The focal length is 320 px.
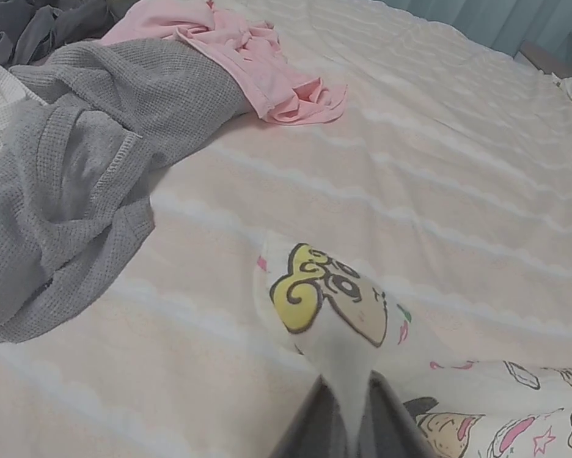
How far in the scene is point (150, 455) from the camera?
0.504 ft

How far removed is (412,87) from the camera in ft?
1.479

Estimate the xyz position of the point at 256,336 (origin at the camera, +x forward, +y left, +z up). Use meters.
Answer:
(0.196, 0.019, -0.066)

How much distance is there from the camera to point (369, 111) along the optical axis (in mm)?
376

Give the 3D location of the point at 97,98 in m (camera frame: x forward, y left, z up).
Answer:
(0.235, 0.158, 0.103)

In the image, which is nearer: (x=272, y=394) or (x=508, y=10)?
(x=272, y=394)

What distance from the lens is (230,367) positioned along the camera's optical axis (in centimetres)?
18.4

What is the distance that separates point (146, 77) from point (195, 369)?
23.0 centimetres

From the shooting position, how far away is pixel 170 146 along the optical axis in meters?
0.277

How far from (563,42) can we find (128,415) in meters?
1.796

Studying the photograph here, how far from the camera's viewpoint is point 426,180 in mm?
318

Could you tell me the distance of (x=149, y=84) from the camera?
0.820 feet

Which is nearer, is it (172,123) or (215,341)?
(215,341)

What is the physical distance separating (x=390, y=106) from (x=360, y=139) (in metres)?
0.089

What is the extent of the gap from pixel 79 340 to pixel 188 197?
0.134 m

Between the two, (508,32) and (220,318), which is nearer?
(220,318)

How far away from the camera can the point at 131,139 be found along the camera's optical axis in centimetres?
23.3

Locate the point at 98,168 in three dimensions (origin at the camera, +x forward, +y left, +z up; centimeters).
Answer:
(21.9, 13.9, 4.2)

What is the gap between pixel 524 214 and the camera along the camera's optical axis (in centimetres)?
31.3

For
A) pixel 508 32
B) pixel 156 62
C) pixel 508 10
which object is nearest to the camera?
pixel 156 62

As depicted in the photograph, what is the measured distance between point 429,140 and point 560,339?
0.890ft

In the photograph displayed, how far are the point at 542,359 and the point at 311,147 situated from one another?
298 millimetres

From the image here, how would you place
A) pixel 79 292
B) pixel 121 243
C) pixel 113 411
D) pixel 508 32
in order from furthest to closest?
pixel 508 32
pixel 121 243
pixel 79 292
pixel 113 411
